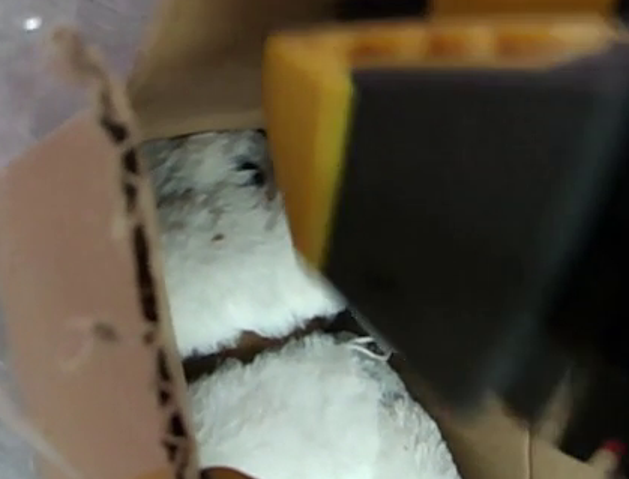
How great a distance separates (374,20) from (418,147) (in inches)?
2.38

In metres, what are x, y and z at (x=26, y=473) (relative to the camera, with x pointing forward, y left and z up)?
(0.288, 0.144, -0.126)

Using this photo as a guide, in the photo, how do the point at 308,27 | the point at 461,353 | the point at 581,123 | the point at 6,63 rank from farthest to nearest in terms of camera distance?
1. the point at 6,63
2. the point at 308,27
3. the point at 461,353
4. the point at 581,123

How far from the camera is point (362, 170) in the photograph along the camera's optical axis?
0.085m

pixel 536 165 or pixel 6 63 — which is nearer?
pixel 536 165

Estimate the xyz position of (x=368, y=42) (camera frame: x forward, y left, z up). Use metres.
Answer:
(0.091, -0.009, 0.029)

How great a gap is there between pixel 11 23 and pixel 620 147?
0.364m

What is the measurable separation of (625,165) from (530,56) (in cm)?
1.8

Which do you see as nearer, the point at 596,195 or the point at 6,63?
the point at 596,195

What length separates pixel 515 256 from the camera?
0.254 feet

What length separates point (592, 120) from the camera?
63 mm

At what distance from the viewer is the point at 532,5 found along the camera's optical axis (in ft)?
0.362

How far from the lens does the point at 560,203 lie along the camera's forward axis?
0.230ft

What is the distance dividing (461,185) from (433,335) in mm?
26

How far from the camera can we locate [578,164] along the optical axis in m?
0.066

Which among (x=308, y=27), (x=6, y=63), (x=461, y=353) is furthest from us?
(x=6, y=63)

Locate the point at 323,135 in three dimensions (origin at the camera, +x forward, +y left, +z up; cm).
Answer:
(8.5, -0.1, 1.4)

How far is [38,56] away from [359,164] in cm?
31.9

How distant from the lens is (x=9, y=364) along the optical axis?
29.7cm

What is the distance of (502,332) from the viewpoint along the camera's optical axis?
0.085 meters

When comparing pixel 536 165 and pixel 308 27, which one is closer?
pixel 536 165

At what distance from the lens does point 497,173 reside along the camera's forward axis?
0.241ft
